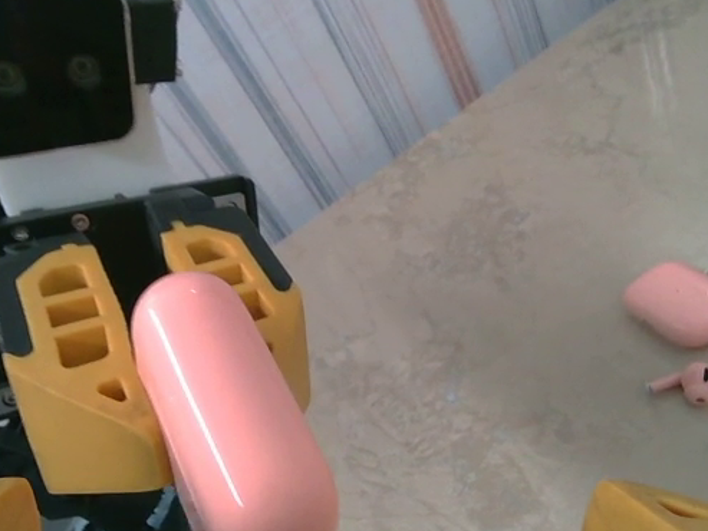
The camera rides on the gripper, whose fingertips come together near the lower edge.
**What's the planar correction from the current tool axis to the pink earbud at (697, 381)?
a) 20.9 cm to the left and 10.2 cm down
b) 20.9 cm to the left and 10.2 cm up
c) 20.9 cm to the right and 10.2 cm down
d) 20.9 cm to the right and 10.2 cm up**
c)

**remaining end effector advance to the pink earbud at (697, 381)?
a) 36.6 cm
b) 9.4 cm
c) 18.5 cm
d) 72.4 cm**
c)

